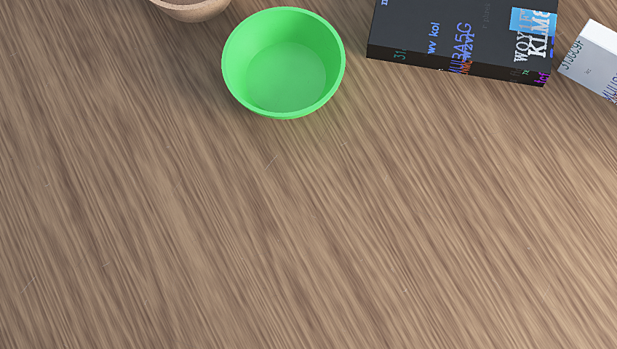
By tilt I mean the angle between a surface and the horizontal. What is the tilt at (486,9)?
0°
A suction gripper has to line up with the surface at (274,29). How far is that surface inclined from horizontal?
64°
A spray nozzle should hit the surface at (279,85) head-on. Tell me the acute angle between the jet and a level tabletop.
90°
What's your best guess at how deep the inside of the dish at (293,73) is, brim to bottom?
2 centimetres
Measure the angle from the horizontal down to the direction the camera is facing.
70°
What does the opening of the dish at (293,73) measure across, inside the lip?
7 centimetres
